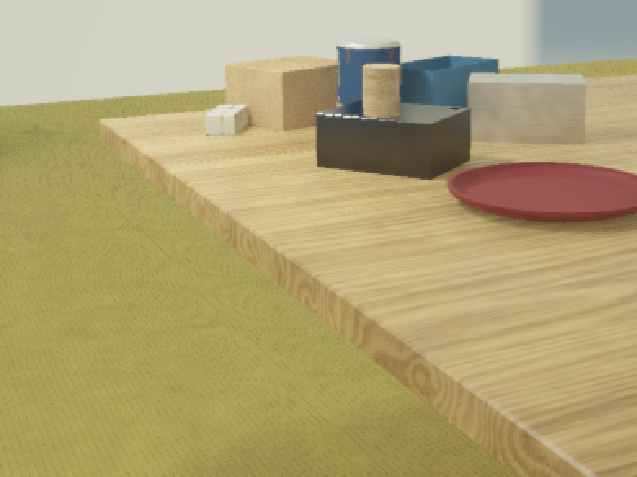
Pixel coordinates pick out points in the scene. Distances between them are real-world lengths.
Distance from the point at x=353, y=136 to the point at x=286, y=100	231 mm
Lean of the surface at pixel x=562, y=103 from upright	0 deg
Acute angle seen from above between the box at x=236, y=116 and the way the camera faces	9 deg
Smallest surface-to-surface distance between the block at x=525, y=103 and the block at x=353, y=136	87 mm
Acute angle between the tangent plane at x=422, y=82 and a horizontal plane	90 deg
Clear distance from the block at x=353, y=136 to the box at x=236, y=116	170 mm
